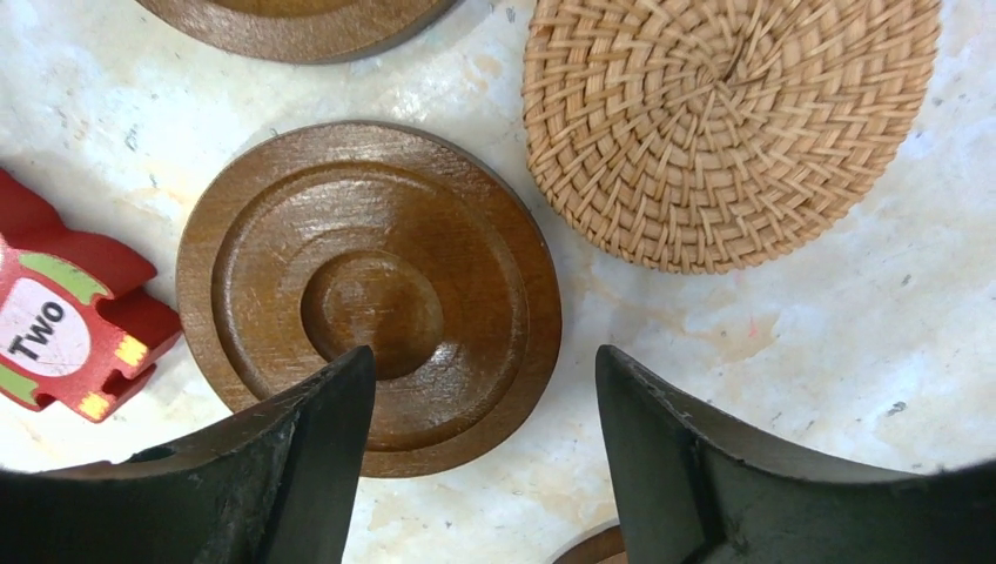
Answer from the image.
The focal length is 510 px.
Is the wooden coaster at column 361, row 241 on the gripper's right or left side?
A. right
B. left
B. left
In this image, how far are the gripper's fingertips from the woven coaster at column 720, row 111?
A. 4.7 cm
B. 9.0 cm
B. 9.0 cm
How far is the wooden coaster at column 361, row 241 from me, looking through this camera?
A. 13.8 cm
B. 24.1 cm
A. 13.8 cm
